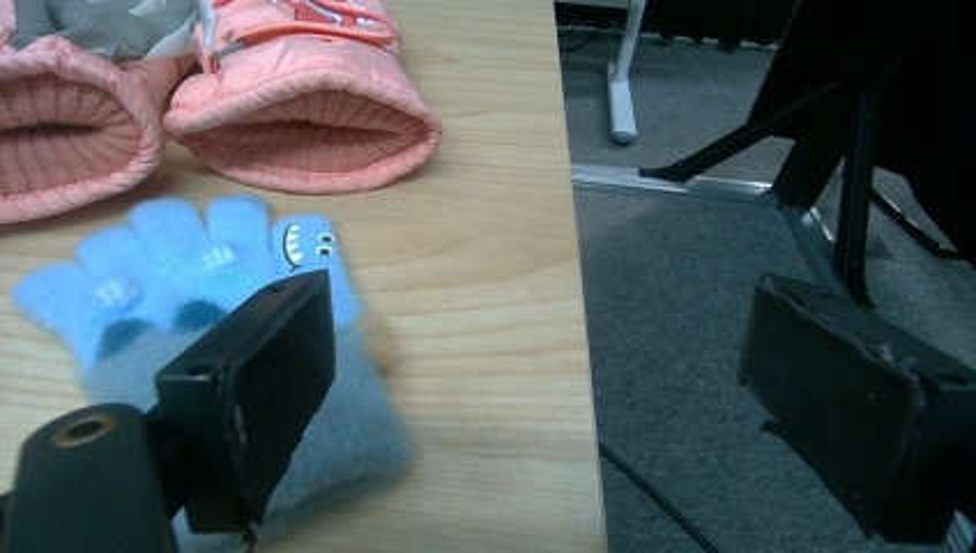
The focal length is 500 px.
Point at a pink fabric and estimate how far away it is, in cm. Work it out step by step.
Position in the image: (302, 116)
Edge pixels: (173, 96), (420, 96)
Size in the image = 420 - 173 = 247 px
True size ≈ 9.0 cm
Depth = focal length · true size / size in the image = 500 · 9.0 / 247 = 18.2 cm
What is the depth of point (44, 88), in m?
0.16
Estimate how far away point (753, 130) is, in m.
1.17
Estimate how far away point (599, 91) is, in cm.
165.4
